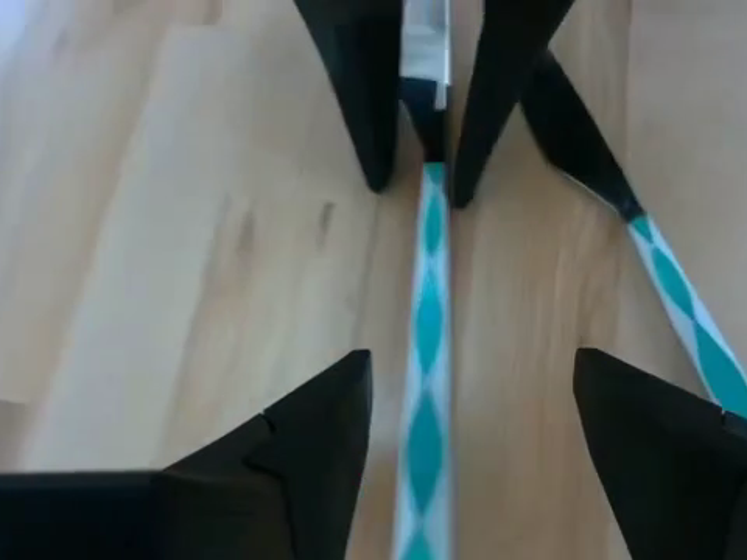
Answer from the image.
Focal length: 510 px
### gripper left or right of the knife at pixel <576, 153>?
left

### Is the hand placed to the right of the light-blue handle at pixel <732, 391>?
no

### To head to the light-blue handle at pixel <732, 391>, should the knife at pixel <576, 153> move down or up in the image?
down

